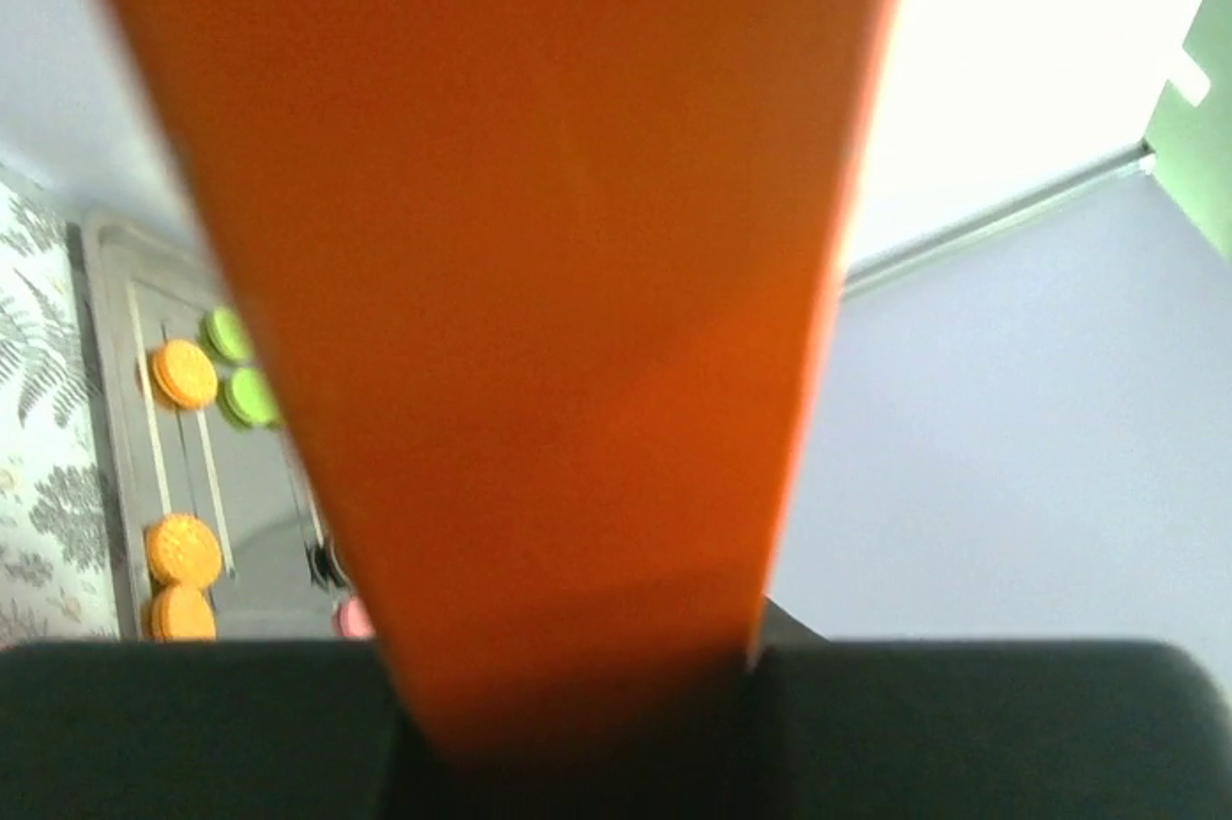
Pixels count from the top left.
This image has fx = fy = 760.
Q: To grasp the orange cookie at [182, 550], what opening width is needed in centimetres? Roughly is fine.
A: 4 cm
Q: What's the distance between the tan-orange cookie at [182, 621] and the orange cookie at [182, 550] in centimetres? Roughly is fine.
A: 5 cm
